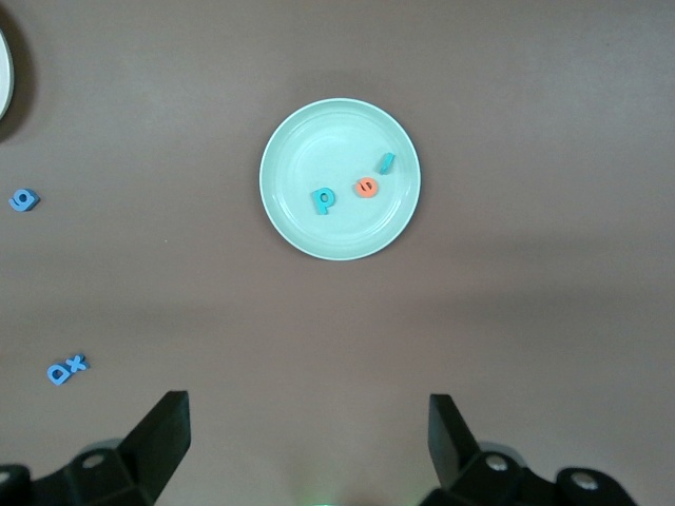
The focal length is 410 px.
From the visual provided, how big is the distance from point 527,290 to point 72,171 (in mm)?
633

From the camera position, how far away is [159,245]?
558mm

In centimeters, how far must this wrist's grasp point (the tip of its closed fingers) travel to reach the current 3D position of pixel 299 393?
46.8

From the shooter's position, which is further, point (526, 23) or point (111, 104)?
point (111, 104)

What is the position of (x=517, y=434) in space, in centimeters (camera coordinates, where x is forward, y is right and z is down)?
(61.0, 26.7, 27.2)

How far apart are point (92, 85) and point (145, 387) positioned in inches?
16.84

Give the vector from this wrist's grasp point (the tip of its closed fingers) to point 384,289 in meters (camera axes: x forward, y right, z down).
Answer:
(0.398, 0.071, -0.012)

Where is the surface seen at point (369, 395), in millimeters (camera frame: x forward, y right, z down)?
(602, 43, 209)

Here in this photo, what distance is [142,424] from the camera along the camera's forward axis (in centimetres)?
12.4

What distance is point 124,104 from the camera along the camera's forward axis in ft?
1.69

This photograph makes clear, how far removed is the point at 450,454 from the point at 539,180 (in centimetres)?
48.2

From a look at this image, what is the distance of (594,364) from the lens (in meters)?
0.58

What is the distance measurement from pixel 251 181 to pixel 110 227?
0.21 meters

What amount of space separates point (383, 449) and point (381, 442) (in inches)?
0.56

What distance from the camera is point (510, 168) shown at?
51.7 cm

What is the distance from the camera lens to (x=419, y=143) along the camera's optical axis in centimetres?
51.4

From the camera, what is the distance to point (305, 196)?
52.9 cm

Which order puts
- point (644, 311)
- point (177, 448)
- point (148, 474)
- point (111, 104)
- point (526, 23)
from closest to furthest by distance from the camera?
1. point (148, 474)
2. point (177, 448)
3. point (526, 23)
4. point (111, 104)
5. point (644, 311)

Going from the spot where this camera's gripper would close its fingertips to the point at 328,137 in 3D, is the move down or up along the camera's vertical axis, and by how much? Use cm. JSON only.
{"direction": "up", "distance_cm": 20.7}

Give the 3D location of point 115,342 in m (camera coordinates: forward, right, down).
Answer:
(0.597, -0.331, 0.129)

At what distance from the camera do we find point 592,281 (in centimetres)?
54.8

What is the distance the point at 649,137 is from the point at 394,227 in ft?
1.09

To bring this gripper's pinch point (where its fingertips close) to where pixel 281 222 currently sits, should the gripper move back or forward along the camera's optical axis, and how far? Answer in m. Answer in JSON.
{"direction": "forward", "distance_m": 0.360}

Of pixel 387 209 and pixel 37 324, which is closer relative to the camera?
pixel 387 209

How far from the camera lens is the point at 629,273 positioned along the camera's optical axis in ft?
1.78

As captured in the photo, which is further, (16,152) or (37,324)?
(37,324)

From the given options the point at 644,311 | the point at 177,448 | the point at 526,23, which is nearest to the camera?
the point at 177,448
